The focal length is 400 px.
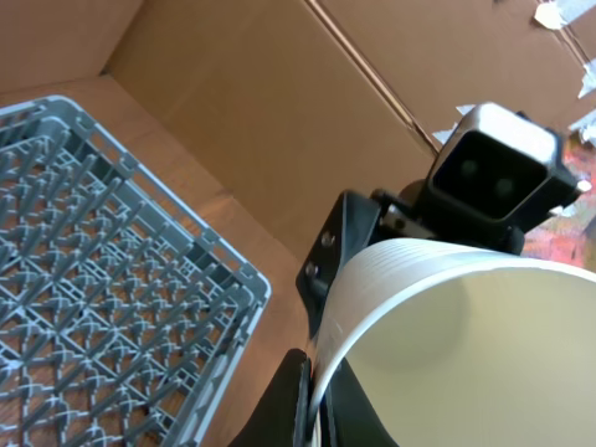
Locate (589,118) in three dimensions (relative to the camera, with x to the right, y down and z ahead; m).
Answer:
(0.584, -0.210, 0.779)

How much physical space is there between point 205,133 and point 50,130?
34.6 centimetres

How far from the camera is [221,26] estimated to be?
854 millimetres

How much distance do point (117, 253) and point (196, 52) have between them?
0.483 metres

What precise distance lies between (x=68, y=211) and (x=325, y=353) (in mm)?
672

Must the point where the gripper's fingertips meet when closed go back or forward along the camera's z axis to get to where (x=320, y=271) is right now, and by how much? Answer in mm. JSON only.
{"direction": "forward", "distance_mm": 105}

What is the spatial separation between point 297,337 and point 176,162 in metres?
0.480

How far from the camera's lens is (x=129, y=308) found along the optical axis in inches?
24.52

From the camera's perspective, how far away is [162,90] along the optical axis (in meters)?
0.942

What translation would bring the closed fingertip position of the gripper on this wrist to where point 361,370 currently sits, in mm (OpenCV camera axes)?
(20, 18, 45)

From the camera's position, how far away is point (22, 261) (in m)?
0.561

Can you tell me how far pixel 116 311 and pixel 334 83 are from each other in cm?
60.8

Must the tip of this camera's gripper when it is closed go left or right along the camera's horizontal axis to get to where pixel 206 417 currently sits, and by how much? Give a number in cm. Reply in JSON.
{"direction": "left", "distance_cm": 12.1}

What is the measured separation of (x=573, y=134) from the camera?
2.618 feet

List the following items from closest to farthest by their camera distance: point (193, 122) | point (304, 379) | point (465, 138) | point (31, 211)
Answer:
point (304, 379)
point (465, 138)
point (31, 211)
point (193, 122)

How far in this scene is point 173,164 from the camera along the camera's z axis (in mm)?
920

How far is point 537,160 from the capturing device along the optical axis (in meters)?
0.167

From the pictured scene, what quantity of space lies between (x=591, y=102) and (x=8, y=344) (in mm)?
1042

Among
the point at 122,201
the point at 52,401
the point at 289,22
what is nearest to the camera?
the point at 52,401

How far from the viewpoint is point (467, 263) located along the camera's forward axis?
0.067m

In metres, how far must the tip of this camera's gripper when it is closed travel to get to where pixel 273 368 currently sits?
0.724

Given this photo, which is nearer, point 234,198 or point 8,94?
point 8,94

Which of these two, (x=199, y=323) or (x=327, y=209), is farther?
(x=327, y=209)

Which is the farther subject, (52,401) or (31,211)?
(31,211)

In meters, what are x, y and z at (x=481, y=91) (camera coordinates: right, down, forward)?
(0.373, -0.269, 0.803)

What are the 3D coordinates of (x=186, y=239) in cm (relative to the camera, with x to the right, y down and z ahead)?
(-20.1, 2.8, 74.1)

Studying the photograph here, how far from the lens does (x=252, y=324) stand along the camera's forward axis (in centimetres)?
67.7
